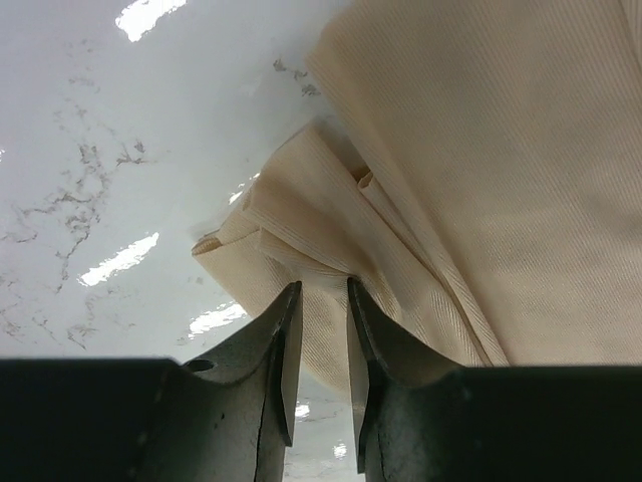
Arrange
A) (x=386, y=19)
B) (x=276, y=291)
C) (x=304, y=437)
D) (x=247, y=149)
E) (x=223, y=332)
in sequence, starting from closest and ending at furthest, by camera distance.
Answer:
(x=386, y=19) → (x=247, y=149) → (x=276, y=291) → (x=223, y=332) → (x=304, y=437)

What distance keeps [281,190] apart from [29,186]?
8.6 cm

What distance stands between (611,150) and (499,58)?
47 mm

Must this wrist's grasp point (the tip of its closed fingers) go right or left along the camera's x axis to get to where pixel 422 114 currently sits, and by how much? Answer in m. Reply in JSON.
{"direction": "right", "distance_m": 0.029}

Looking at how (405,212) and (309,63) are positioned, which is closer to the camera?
(309,63)

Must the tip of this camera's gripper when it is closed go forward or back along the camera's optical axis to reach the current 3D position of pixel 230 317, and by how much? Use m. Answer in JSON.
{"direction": "forward", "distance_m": 0.027}

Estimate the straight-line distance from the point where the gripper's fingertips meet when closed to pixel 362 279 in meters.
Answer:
0.016

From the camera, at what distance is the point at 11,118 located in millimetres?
116

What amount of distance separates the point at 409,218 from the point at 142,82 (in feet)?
0.298

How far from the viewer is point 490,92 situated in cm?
10.6

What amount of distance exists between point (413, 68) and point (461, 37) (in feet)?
0.044

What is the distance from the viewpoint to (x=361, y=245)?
14.4 centimetres

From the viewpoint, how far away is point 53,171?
12.7 centimetres

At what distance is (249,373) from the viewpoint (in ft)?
0.222

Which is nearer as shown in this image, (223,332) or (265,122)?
(265,122)

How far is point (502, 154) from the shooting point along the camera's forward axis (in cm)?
11.8

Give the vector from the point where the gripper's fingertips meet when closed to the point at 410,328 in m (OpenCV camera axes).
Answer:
(0.037, 0.018, 0.018)

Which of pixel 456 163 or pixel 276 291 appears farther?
pixel 276 291

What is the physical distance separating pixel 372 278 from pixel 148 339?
11.6 cm

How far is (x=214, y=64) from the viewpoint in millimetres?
105

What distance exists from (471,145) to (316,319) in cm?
9.4

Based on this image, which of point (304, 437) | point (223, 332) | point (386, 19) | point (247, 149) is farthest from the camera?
point (304, 437)

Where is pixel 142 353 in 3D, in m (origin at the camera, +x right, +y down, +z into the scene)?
(-0.093, 0.056, 0.198)

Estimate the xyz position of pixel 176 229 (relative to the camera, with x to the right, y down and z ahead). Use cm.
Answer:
(-5.5, -0.5, 14.3)

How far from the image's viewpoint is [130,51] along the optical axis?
0.338 ft

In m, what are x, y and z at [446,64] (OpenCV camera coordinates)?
(0.032, -0.047, 0.102)

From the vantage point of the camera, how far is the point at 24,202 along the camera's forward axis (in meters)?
0.136
